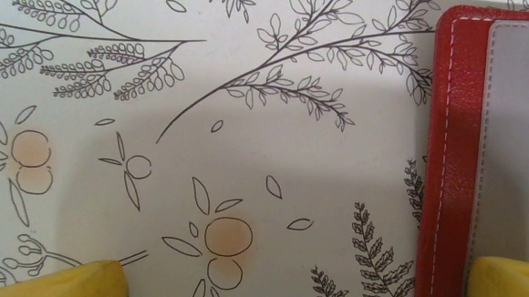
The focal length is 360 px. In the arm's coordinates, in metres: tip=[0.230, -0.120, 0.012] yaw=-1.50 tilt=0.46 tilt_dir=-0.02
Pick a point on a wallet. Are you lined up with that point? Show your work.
Wallet: at (503, 194)
Going straight down, the gripper lands at: (301, 271)
Gap right in the image ≈ 0.054 m
Gap up in the image ≈ 0.020 m
Image right, in the arm's axes = (cos(yaw), sin(yaw)) = (cos(-1.50), sin(-1.50)) = (0.071, -0.997)
Image up, in the arm's axes = (-sin(yaw), cos(yaw)) = (0.997, 0.071)
Move = gap right · image right + gap up · image up = 0.054 · (0.071, -0.997) + 0.020 · (0.997, 0.071) = (0.024, -0.052) m
Goal = tip + move = (0.230, -0.120) + (0.024, -0.052) = (0.254, -0.172) m
Distance to move = √(0.024² + (-0.052)²) = 0.057 m
Lined up (within 0.02 m)? 0.057 ≥ 0.02, so no
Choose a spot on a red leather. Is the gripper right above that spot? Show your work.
Red leather: at (462, 27)
Going straight down, the gripper lands at: (301, 271)
Gap right in the image ≈ 0.042 m
Gap up in the image ≈ 0.062 m
Image right, in the arm's axes = (cos(yaw), sin(yaw)) = (cos(-1.50), sin(-1.50)) = (0.071, -0.997)
Image up, in the arm's axes = (-sin(yaw), cos(yaw)) = (0.997, 0.071)
Move = gap right · image right + gap up · image up = 0.042 · (0.071, -0.997) + 0.062 · (0.997, 0.071) = (0.065, -0.037) m
Goal = tip + move = (0.230, -0.120) + (0.065, -0.037) = (0.295, -0.157) m
Distance to move = √(0.065² + (-0.037)²) = 0.075 m
Lined up (within 0.02 m)? 0.075 ≥ 0.02, so no
